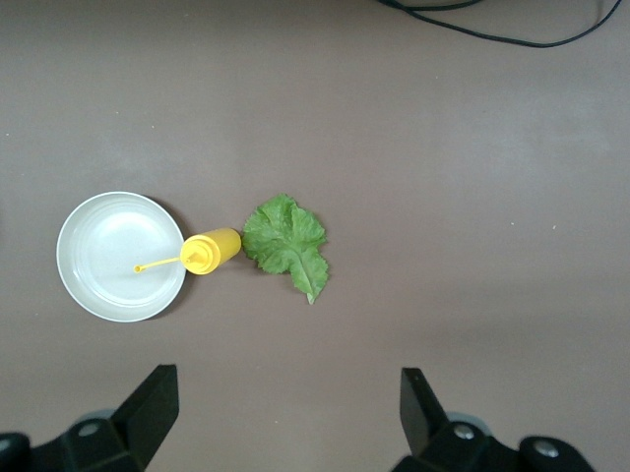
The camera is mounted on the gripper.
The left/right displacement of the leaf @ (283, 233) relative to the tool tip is 3.7cm to the left.
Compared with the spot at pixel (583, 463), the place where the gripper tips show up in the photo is higher.
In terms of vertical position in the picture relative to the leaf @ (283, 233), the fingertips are further down.
